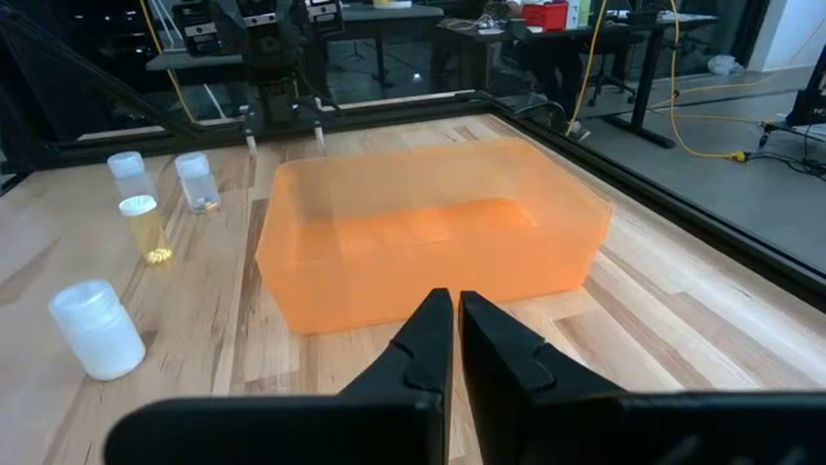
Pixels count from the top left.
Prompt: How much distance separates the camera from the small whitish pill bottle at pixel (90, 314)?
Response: 25cm

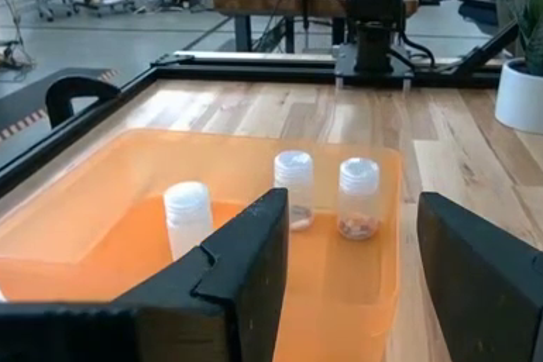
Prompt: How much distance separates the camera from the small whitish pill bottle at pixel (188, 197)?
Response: 33cm

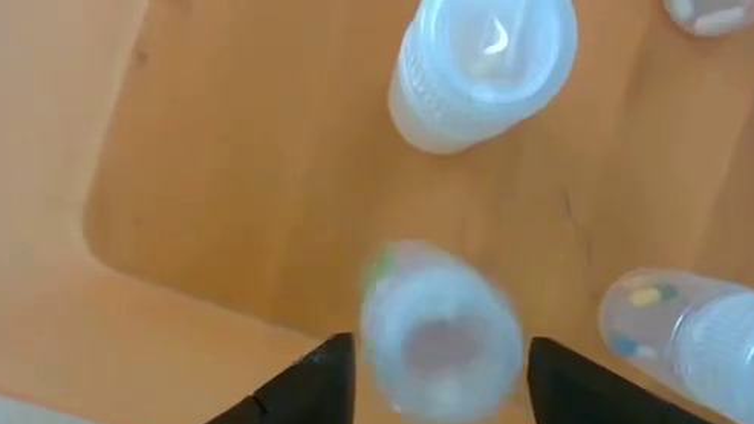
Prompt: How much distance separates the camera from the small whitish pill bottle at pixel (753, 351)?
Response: 11cm

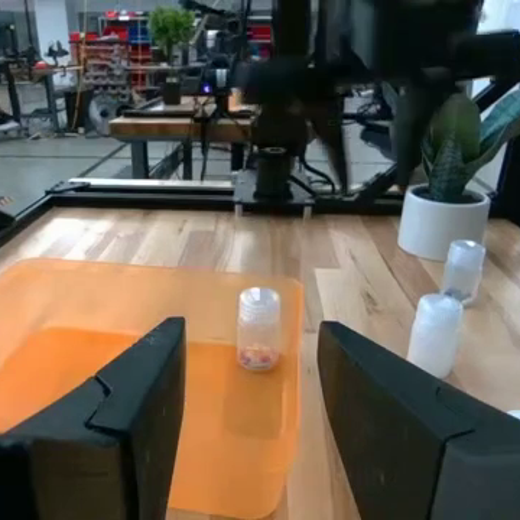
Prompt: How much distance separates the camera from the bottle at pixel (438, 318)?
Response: 35cm

